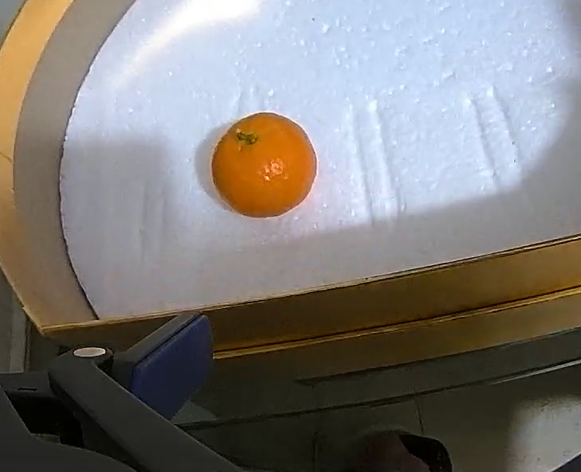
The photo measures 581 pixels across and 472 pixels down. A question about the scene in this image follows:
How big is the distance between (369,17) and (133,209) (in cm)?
15.4

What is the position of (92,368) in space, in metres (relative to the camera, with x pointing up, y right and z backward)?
(-0.023, -0.035, -0.098)

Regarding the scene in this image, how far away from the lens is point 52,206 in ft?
0.984

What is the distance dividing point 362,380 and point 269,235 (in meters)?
0.072

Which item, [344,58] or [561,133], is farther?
[344,58]

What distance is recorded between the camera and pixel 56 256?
0.277 metres

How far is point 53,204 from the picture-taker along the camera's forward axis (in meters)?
0.302

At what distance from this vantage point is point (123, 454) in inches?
2.96

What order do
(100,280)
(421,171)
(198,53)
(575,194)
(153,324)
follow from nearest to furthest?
(153,324) < (575,194) < (421,171) < (100,280) < (198,53)

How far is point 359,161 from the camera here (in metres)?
0.255

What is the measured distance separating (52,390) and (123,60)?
280 mm

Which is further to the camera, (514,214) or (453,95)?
(453,95)

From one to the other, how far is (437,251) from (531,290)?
0.183 ft

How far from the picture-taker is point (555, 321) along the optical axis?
19.4 cm

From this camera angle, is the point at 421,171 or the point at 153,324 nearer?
the point at 153,324

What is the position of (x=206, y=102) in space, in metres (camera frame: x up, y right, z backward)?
(0.067, -0.044, -0.298)

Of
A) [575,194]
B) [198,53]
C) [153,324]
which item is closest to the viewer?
[153,324]

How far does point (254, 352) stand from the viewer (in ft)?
0.664

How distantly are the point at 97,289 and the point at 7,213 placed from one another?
56 millimetres

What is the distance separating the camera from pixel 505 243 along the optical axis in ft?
0.715

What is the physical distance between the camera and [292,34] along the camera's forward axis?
0.300 meters

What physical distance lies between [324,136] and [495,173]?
7.9 centimetres

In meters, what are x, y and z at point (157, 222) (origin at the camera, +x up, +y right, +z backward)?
(0.005, -0.064, -0.278)
